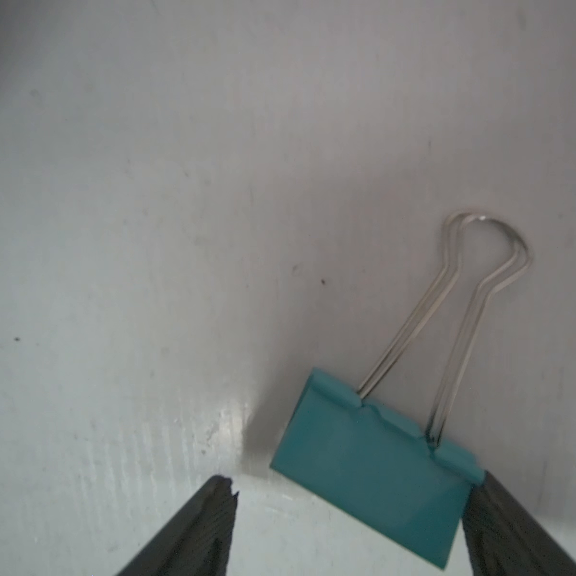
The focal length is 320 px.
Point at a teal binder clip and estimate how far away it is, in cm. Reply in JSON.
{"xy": [385, 469], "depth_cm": 8.6}
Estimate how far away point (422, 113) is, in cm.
7.8
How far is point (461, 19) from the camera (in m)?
0.073
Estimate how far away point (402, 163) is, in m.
0.080
